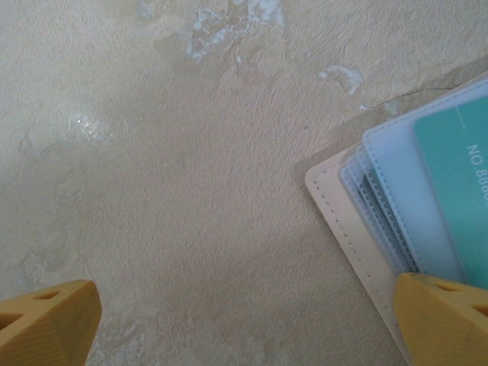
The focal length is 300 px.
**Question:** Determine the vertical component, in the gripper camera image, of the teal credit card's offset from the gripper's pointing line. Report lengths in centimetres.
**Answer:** 4.6 cm up.

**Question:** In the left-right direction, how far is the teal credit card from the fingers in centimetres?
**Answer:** 6.0 cm right.

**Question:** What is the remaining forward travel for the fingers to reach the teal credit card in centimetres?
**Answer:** Approx. 1.4 cm.

